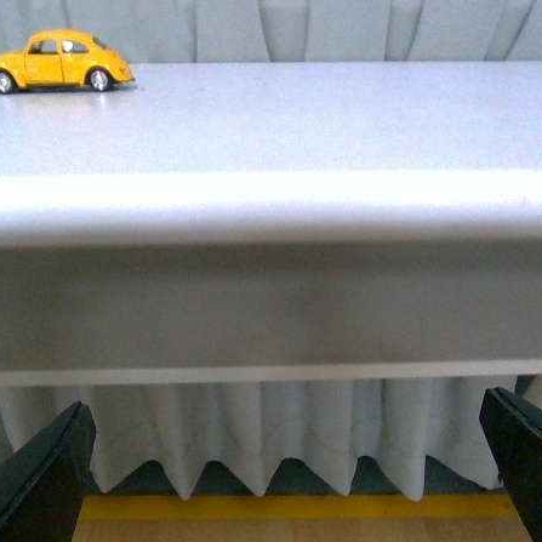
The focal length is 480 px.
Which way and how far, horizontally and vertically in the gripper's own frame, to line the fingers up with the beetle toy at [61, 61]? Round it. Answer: Shift 0.14 m left and 0.04 m up.
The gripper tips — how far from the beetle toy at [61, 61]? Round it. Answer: I estimate 0.37 m.
